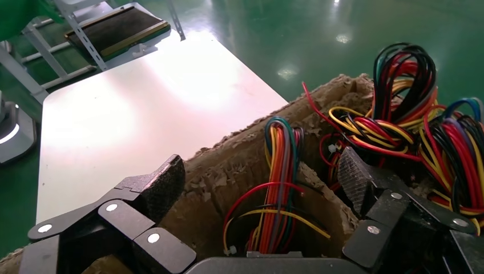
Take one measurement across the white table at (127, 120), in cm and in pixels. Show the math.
Real size ~ 59.4 cm
Endpoints: (39, 168), (241, 61)
Apparent size = sqrt((241 - 39)**2 + (168 - 61)**2) = 229 px
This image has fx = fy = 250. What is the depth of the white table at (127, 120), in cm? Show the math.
Distance = focal length * real size / apparent size = 250 * 59.4 / 229 = 64.8 cm
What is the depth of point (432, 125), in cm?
13.9
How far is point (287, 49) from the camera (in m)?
2.049
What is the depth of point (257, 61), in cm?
201.4
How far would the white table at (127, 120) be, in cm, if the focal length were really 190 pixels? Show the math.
Distance = focal length * real size / apparent size = 190 * 59.4 / 229 = 49.3 cm
